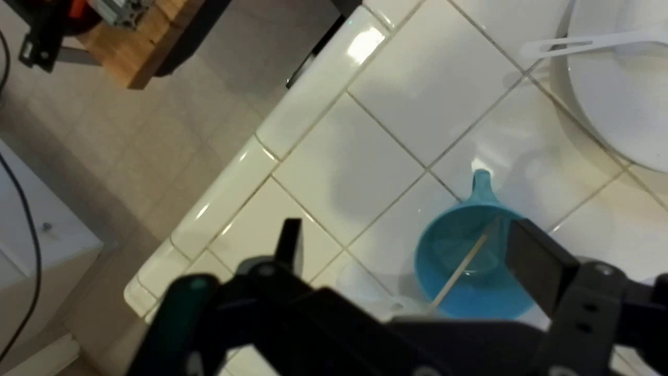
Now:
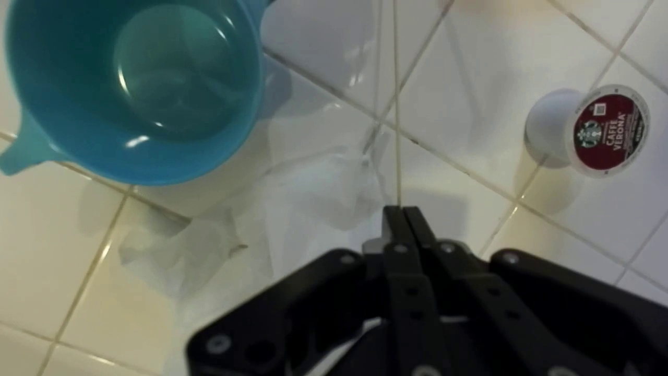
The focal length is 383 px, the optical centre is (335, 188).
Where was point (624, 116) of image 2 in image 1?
out of view
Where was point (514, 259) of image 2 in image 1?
on the gripper
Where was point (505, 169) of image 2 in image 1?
hidden
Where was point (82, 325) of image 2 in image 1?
hidden
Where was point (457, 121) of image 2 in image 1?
hidden
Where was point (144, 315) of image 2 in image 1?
hidden
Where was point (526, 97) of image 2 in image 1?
[632, 271]
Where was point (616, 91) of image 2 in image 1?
out of view
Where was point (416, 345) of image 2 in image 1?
on the gripper
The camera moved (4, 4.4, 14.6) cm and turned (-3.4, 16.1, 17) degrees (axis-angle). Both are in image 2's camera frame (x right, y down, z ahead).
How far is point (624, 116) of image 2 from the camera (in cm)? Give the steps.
Match in image 1: out of view, so can't triangulate
Depth by eye ≈ 20.3 cm
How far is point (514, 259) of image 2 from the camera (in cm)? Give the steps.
Match in image 1: it moves with the camera, so can't triangulate
Depth by eye ≈ 11.9 cm
